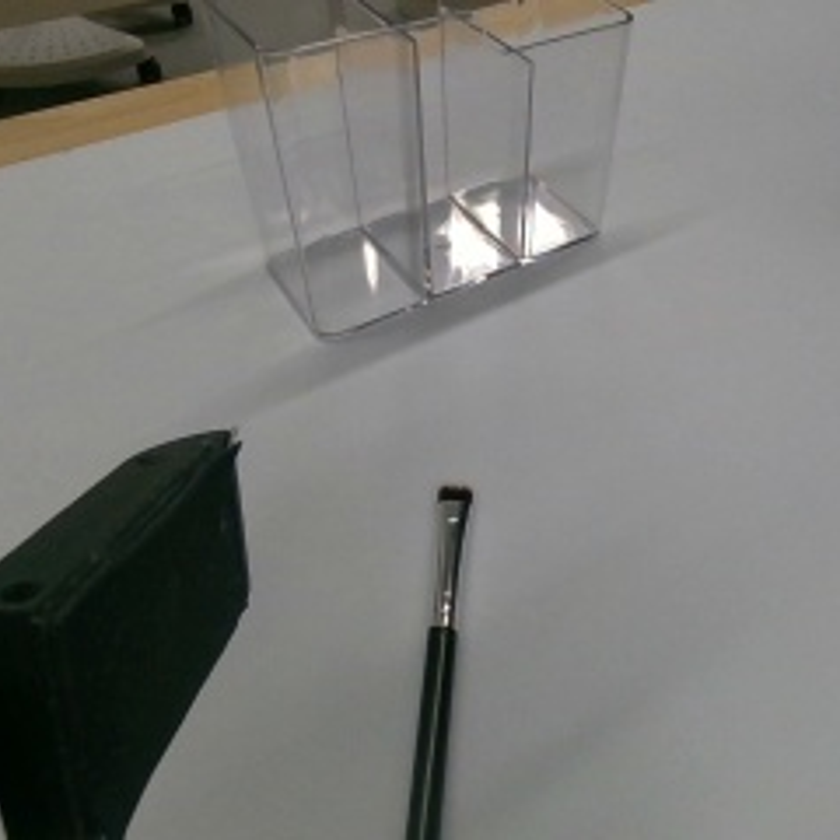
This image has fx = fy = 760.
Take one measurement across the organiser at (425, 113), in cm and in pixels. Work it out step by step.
True size: about 13.1 cm
Opposite edges: (246, 168), (607, 168)
Size in pixels = 607 - 246 = 361 px
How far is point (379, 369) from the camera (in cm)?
26.2
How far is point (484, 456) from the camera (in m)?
0.237
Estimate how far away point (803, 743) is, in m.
0.179
